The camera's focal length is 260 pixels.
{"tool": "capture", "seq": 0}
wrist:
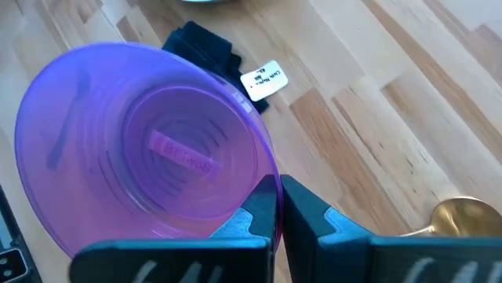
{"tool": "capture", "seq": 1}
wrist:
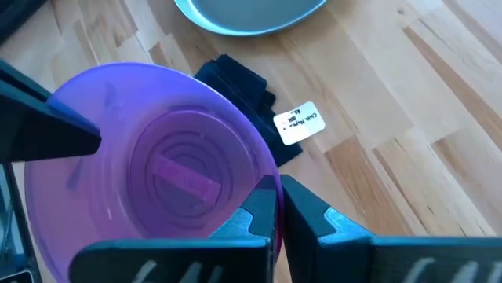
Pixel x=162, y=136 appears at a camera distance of 12.8 centimeters.
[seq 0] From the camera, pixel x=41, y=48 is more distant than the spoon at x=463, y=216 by 14.2 centimeters.
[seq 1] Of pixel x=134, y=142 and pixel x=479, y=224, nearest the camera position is pixel x=134, y=142.
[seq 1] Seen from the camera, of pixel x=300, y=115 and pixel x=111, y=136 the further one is pixel x=300, y=115.
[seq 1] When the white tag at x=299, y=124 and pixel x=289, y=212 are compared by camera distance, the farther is the white tag at x=299, y=124.
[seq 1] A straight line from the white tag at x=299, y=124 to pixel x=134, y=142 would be 18.9 centimeters long.
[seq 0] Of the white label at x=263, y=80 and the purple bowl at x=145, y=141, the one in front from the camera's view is the purple bowl.
